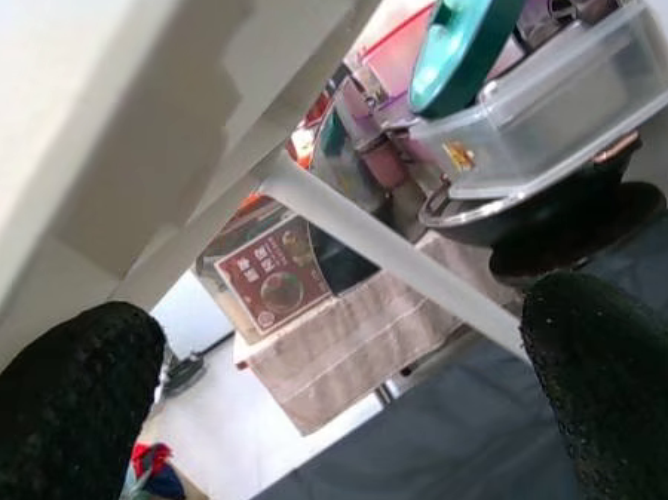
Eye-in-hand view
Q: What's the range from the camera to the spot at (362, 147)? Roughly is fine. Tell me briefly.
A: The depth of the spot at (362, 147) is 1.3 metres.
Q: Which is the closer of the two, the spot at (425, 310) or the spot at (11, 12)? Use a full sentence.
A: For the spot at (425, 310) versus the spot at (11, 12), closer to the camera is the spot at (11, 12).
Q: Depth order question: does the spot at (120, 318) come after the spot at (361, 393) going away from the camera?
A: No.
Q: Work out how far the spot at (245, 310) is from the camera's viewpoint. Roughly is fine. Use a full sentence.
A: The spot at (245, 310) appears at a camera distance of 1.3 metres.
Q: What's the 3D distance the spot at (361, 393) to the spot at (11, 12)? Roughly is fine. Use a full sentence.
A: The real-world distance between the spot at (361, 393) and the spot at (11, 12) is approximately 1.3 metres.
